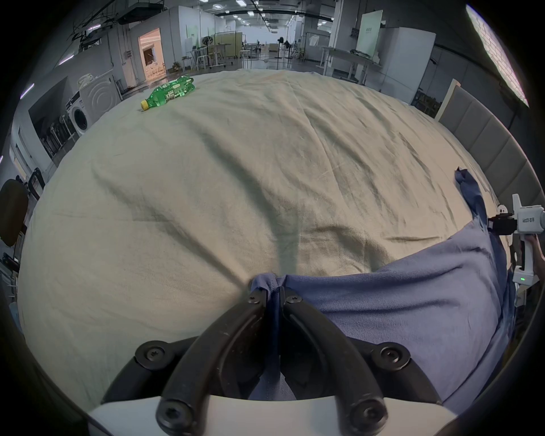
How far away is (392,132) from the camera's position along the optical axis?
24.6 cm

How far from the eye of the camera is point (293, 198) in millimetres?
136

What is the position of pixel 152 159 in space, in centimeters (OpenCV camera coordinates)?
(-15.3, -7.5, 16.0)

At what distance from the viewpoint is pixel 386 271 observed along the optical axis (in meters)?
0.103

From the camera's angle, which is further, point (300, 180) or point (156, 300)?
point (300, 180)

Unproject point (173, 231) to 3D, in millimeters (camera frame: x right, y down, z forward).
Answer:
(-80, 11, 114)

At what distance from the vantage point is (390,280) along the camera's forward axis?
98 millimetres

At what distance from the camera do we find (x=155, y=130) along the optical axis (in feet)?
0.662

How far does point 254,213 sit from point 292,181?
0.048 metres

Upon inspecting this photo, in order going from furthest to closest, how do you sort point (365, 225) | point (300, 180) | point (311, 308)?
point (300, 180) → point (365, 225) → point (311, 308)

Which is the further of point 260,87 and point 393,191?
point 260,87

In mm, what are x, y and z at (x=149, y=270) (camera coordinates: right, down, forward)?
(-95, 40, 97)

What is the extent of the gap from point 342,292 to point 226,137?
20.3 cm

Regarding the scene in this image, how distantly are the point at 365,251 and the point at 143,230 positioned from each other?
189mm

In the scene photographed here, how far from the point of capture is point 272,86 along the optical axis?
322 mm

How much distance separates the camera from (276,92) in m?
0.290

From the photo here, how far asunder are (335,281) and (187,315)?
4.04 inches

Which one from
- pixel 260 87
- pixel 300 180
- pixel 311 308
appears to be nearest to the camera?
pixel 311 308

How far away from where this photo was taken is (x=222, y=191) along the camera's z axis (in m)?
0.136

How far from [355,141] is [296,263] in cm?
19.9

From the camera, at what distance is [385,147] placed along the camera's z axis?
204 mm

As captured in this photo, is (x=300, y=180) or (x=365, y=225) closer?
(x=365, y=225)

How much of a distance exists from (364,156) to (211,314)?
233mm
